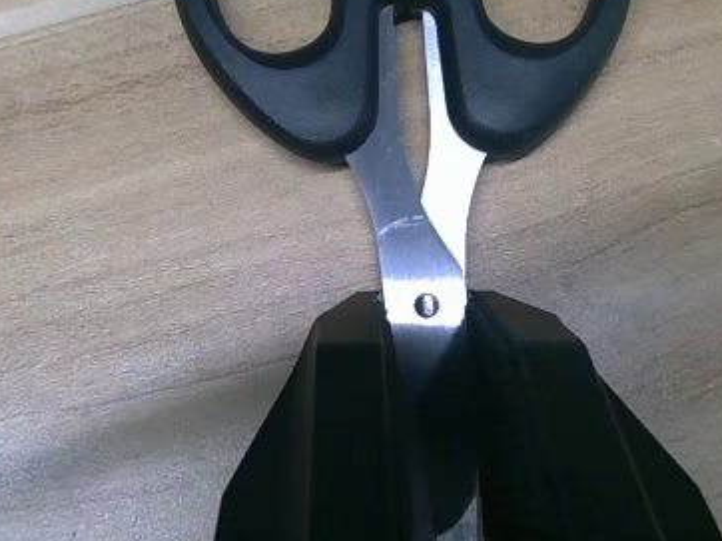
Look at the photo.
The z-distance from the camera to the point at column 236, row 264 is 10.8cm.
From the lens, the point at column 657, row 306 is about 10.7cm away.
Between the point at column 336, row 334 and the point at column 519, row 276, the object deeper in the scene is the point at column 519, row 276.
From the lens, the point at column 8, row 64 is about 11.3cm away.
